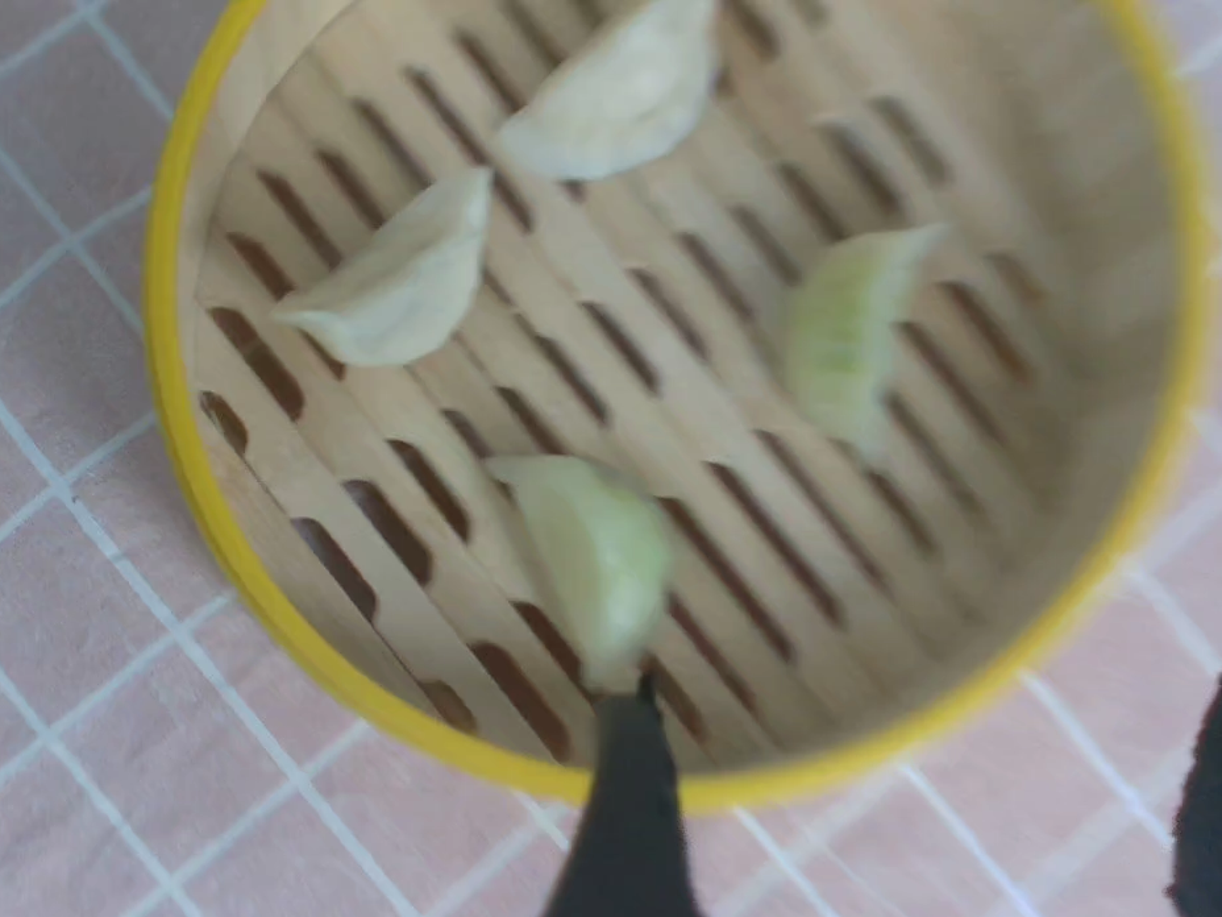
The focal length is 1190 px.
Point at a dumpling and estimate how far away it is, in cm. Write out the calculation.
Position in the image: (385, 311)
Edges: (375, 235), (451, 333)
Span in the image = sqrt((451 - 375)^2 + (333 - 235)^2) = 124 px
True span ≈ 2.7 cm
Depth = focal length * true span / span in the image = 1190 * 2.7 / 124 = 25.9 cm
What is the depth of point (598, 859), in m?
0.085
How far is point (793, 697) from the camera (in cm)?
26.4
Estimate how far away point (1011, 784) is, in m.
0.302
